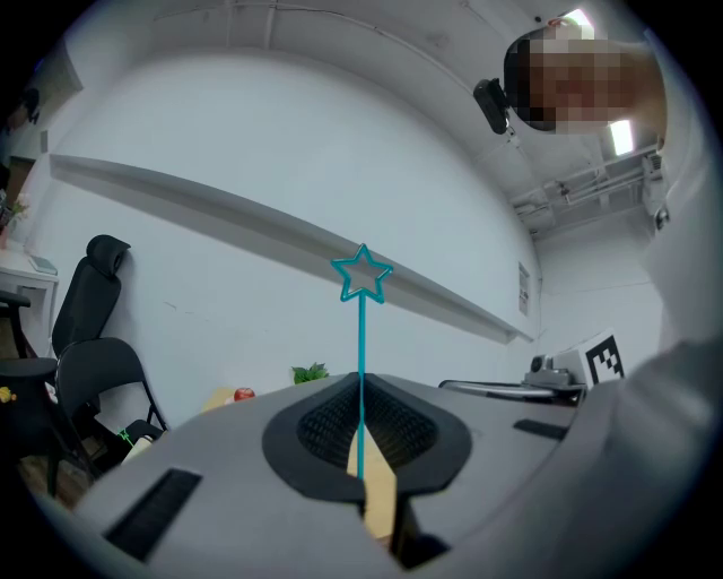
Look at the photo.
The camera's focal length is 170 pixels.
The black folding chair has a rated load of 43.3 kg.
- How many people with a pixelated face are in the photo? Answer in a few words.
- Just one person
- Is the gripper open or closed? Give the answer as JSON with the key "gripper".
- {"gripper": "closed"}
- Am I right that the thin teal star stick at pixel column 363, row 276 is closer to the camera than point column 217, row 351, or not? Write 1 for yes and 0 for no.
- 0
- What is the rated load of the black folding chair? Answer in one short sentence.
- The black folding chair has a rated load of 43.3 kg.
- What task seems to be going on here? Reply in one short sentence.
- The gripper is holding up a thin teal stick with a star outline on its end.
